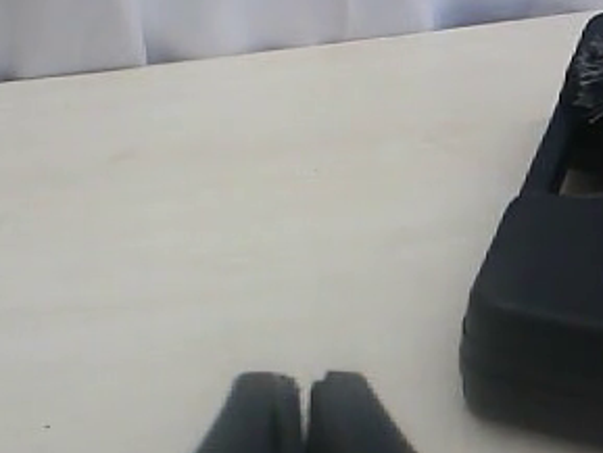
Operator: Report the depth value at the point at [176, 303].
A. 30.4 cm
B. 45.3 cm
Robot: B.
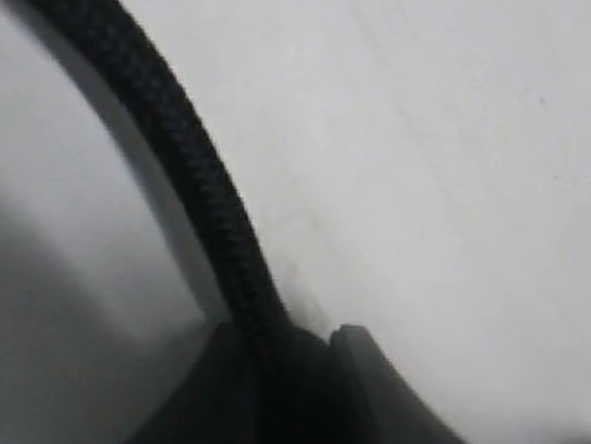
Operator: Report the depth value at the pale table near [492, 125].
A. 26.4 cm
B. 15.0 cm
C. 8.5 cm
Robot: B.
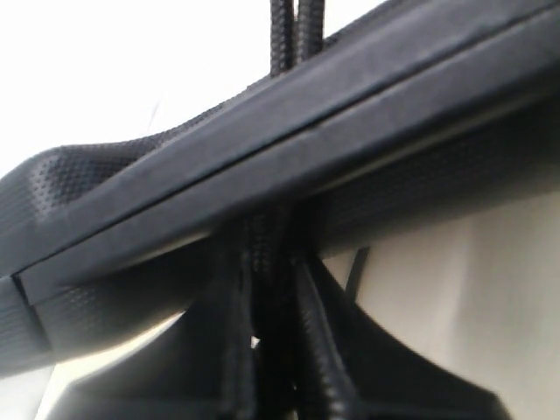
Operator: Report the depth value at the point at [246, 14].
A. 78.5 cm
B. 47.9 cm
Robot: B.
